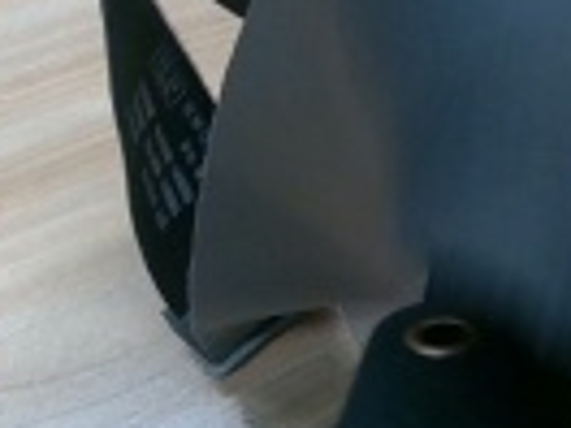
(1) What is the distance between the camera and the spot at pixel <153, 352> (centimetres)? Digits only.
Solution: 25.0
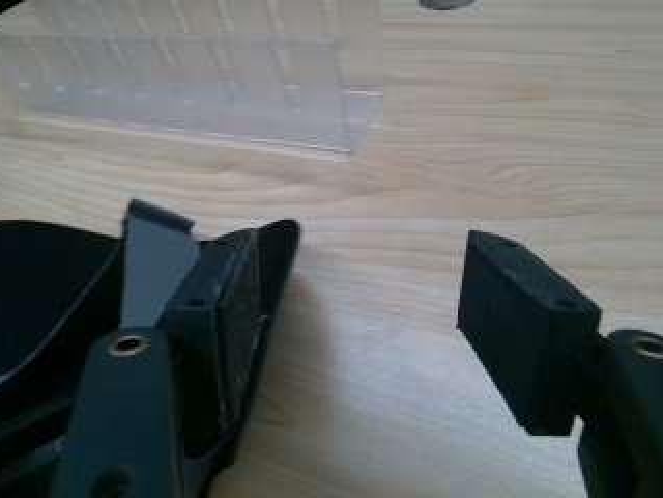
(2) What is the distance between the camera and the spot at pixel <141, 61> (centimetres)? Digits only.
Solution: 27.1
